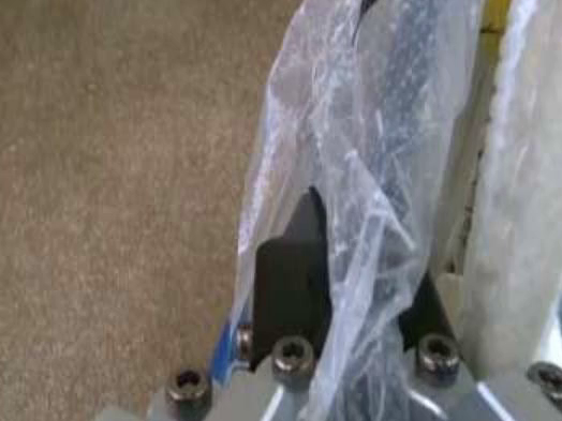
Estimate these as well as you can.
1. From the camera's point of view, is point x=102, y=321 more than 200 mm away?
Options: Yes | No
Yes
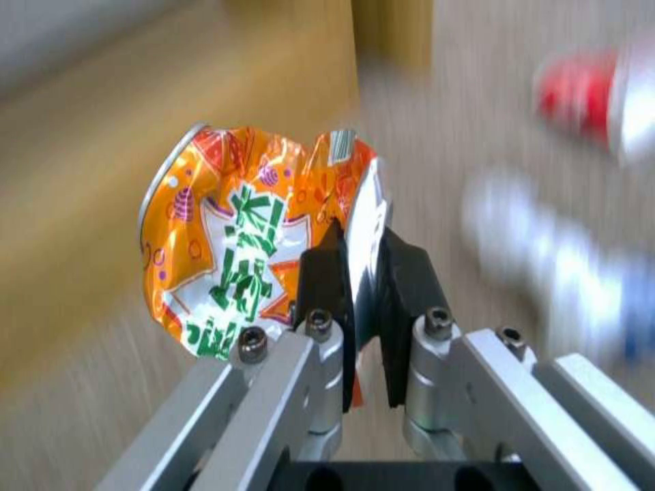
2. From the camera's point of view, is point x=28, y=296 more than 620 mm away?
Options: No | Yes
No
